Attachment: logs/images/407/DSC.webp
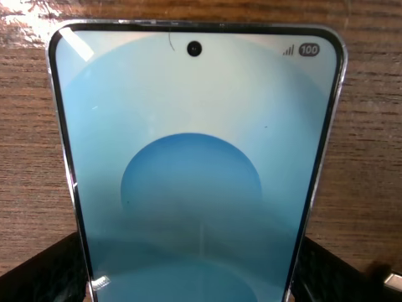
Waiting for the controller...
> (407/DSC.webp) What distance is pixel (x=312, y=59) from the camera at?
That's 2.6 inches.
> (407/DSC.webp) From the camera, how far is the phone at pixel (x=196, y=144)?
Close to 2.8 inches.
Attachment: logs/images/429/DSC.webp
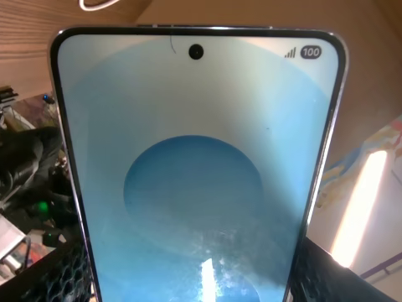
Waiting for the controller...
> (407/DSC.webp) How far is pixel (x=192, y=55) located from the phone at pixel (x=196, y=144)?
Just about 0.9 inches.
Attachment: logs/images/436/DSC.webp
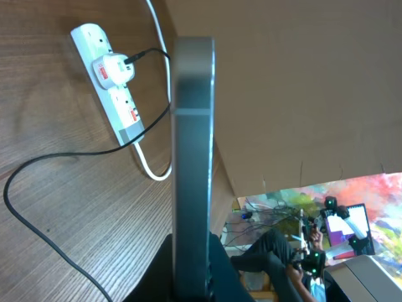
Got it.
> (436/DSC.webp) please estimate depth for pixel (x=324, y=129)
Estimated at 29.9 inches.
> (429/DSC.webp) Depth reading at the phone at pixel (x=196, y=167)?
Somewhere near 3.0 inches.
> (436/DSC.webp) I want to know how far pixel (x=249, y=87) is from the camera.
It's about 30.4 inches away.
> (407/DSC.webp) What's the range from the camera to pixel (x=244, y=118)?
Looks like 2.7 inches.
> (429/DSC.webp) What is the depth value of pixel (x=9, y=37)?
Its depth is about 15.6 inches.
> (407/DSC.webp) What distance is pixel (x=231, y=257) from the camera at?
That's 3.4 inches.
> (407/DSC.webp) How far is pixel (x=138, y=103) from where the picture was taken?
Close to 2.6 inches.
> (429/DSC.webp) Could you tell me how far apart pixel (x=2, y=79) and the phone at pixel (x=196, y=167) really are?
They're about 21.7 inches apart.
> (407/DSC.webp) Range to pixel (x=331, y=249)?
I'd estimate 3.8 inches.
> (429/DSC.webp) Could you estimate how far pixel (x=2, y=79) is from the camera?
Pixel (x=2, y=79) sits about 18.7 inches away.
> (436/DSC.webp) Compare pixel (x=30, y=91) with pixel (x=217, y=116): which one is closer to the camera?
Pixel (x=30, y=91) is in front.
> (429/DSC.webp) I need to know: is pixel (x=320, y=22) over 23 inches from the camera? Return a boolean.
True
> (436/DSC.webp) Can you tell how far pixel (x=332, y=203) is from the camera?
Around 89.3 inches.
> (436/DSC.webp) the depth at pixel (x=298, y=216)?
It's about 88.2 inches away.
